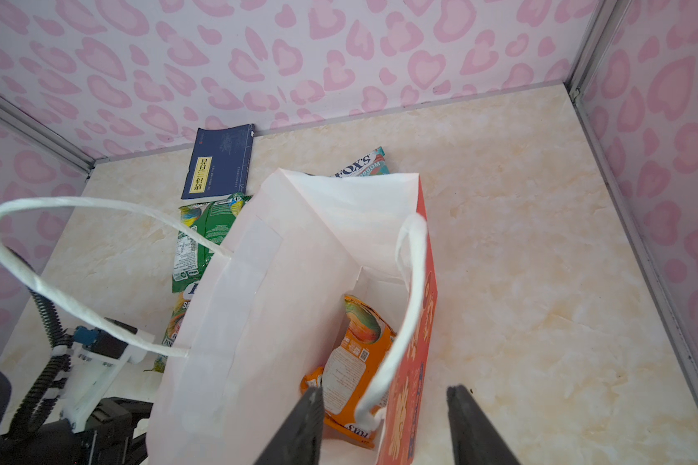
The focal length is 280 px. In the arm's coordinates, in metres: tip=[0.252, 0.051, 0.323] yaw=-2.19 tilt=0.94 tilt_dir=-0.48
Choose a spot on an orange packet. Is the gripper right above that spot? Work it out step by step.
Orange packet: at (345, 375)
Going straight down, the gripper lands at: (424, 392)
Offset right in the picture ≈ -0.088 m
Offset up in the picture ≈ 0.018 m
Picture right, in the arm's axes = (cos(yaw), sin(yaw)) = (cos(-2.19), sin(-2.19)) = (-0.580, -0.814)
Picture up, in the arm's axes = (-sin(yaw), cos(yaw)) = (0.814, -0.580)
Move = offset right * picture right + offset up * picture up = -0.088 * (-0.580, -0.814) + 0.018 * (0.814, -0.580) = (0.066, 0.061) m
Goal = tip + move = (0.252, 0.051) + (0.066, 0.061) = (0.318, 0.112) m
Distance to move = sqrt(0.066^2 + 0.061^2) = 0.090 m
Lined up (within 0.02 m)? 0.090 >= 0.02, so no
